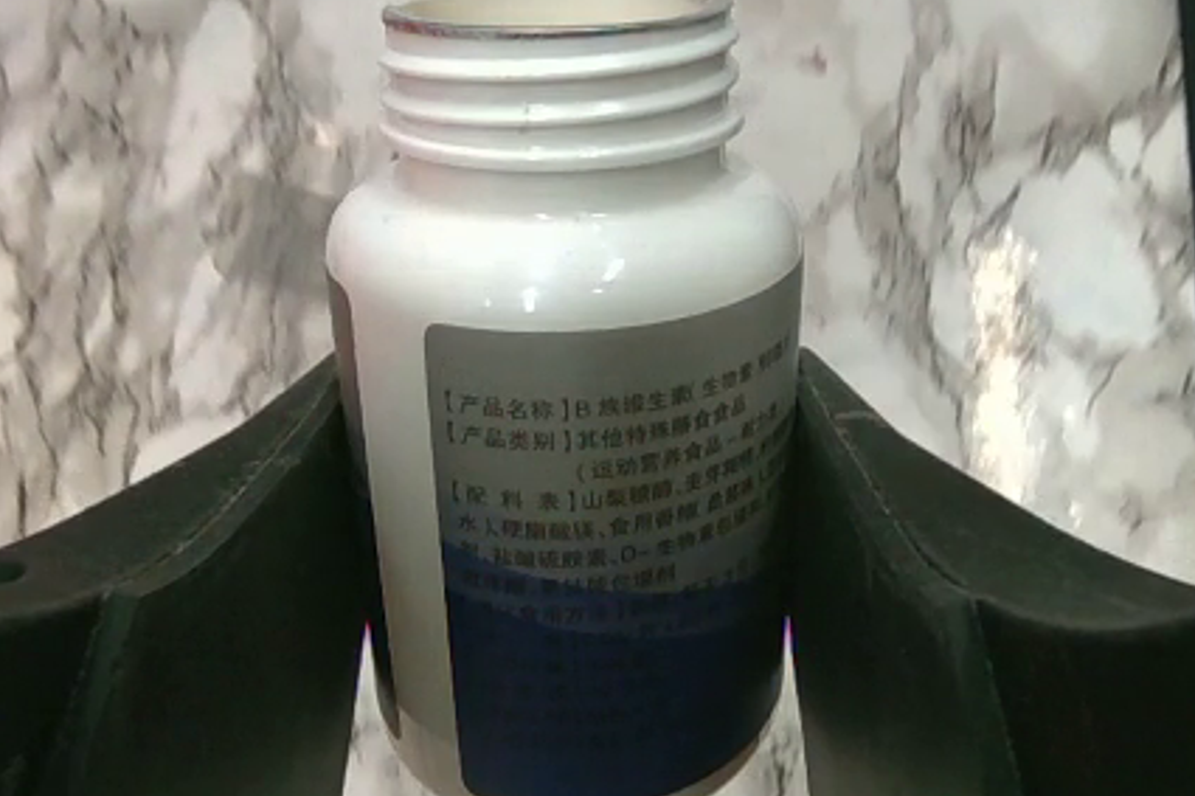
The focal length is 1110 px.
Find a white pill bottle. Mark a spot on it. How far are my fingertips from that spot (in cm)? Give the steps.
Where the fingertips would meet: at (584, 377), depth ≈ 14.9 cm
White pill bottle: at (563, 282), depth ≈ 9.3 cm
Ahead = object depth − fingertip depth = 9.3 − 14.9 = -5.6 cm
Right of the fingertips ≈ 0.1 cm
Down from the fingertips ≈ -1.5 cm
Straight-line distance = √(ahead² + right² + down²) = √((-5.6)² + 0.1² + (-1.5)²) = 5.8 cm
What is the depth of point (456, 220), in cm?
9.7
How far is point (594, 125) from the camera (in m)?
0.094
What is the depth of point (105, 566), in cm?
7.8
